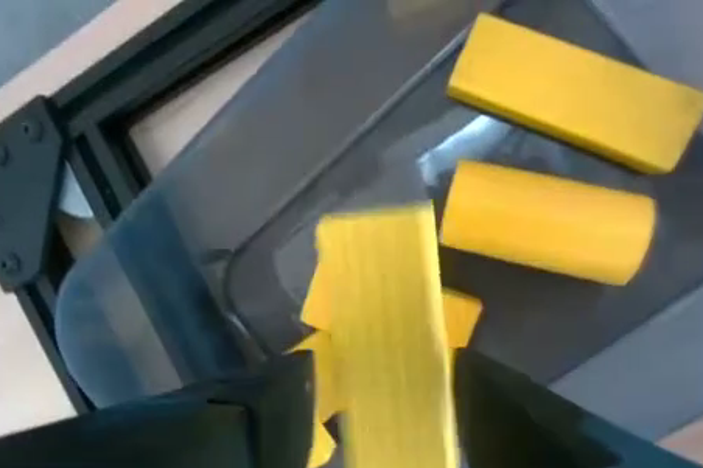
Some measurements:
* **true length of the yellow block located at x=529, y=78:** 7.6 cm.
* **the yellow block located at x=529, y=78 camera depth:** 16.2 cm.
